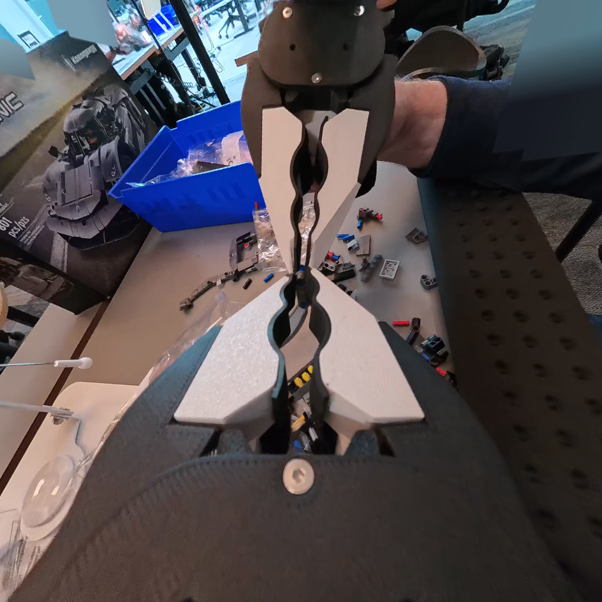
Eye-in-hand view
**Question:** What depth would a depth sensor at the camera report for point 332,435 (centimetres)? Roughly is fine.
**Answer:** Roughly 21 cm from the viewpoint.

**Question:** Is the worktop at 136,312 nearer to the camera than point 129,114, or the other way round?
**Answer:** The worktop at 136,312 is in front.

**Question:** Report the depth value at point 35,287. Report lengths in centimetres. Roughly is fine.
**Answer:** Its depth is about 38 cm.

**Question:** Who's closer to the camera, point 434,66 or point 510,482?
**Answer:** Point 510,482, I think.

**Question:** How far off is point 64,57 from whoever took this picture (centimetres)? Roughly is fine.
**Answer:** That's 39 cm.

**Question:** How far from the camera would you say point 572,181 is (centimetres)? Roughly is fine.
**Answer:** The camera is 25 cm from point 572,181.

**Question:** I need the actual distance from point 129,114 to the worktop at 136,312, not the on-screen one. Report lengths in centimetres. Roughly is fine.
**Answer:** They're about 40 cm apart.

